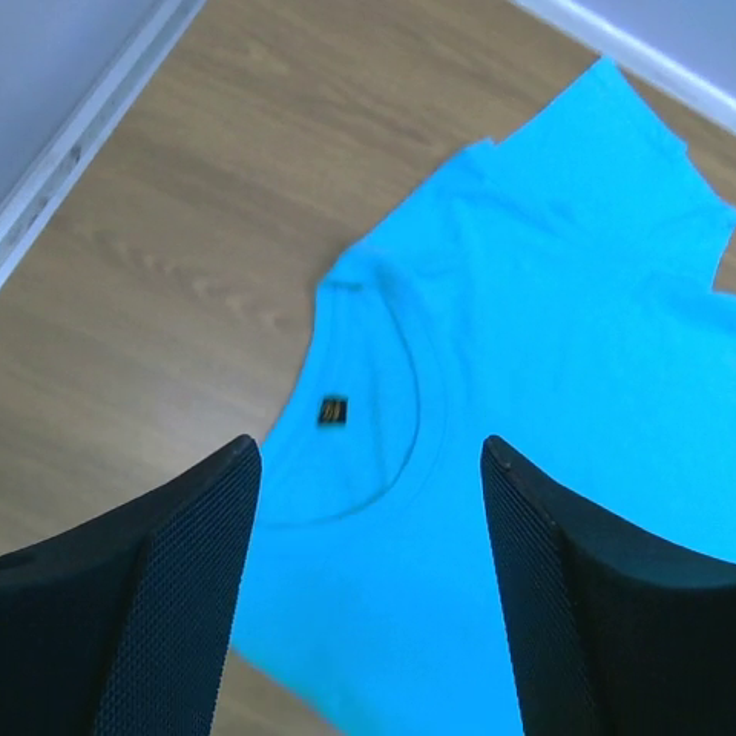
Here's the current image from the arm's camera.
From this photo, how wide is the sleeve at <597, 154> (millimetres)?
~165 mm.
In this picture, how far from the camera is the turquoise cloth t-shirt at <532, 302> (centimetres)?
~40.4 cm.
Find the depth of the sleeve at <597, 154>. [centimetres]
~44.2 cm.
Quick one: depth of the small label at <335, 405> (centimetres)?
~36.1 cm.
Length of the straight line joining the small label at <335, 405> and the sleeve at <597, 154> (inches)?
~10.7 in.
